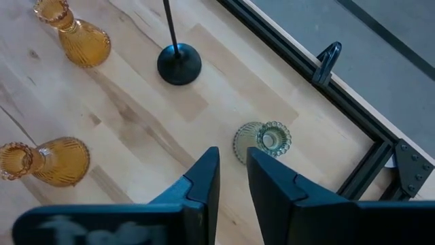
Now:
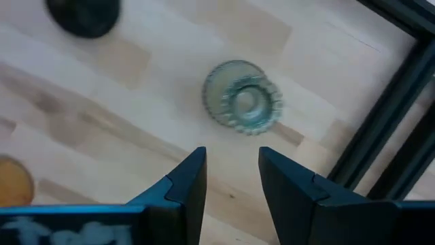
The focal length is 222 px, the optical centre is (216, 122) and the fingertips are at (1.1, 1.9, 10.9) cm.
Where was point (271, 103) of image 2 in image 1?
[285, 140]
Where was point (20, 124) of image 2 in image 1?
[102, 123]
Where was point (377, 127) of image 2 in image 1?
[349, 191]
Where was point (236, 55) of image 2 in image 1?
[260, 119]
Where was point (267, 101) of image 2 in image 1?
[283, 138]
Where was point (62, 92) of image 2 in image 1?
[141, 110]
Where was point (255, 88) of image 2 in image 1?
[277, 130]
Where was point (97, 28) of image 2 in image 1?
[180, 80]
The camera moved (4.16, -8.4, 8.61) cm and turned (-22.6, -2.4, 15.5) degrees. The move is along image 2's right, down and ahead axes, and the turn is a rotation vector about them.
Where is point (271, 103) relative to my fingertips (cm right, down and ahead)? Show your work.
In image 1: (285, 140)
Lens distortion: small
With the camera's turn undone = (285, 140) rotated by (22.6, 2.4, -15.5) degrees = (290, 28)
Parallax in y = 28 - 103 = -75 px
Pixels from centre = 28 - 122 = -94 px
Depth = (focal length × move down - pixels from centre × move ahead) / parallax = (222 × (-8.4) - (-94) × 8.61) / (-75) = (-1864.8 - (-809.34)) / (-75) = -1055.46 / (-75) = 14.1 cm
Right of the camera = (x - centre x) × depth / focal length = (271 - 216) × 14.1 / 222 = 3.5 cm
Down from the camera = (y - centre y) × depth / focal length = (103 - 122) × 14.1 / 222 = -1.2 cm
Offset = (right, down, depth) - fingertips = (3.5, -1.2, 14.1) - (1.1, 1.9, 10.9) = (2.4, -3.1, 3.2) cm
Between the fingers? no
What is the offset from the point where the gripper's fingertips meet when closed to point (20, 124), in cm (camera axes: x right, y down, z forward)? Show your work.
In image 1: (102, 123)
Lens distortion: small
With the camera's turn undone = (102, 123) rotated by (22.6, 2.4, -15.5) degrees = (101, 65)
Parallax in x = 101 - 20 = 81 px
Pixels from centre = 101 - 216 = -115 px
Depth = (focal length × move right - pixels from centre × move ahead) / parallax = (222 × 4.16 - (-115) × 8.61) / 81 = (923.52 - (-990.15)) / 81 = 1913.67 / 81 = 23.6 cm
Right of the camera ≈ -21.2 cm
Down from the camera ≈ 0.3 cm
Offset = (right, down, depth) - fingertips = (-21.2, 0.3, 23.6) - (1.1, 1.9, 10.9) = (-22.3, -1.6, 12.7) cm
Between the fingers? no
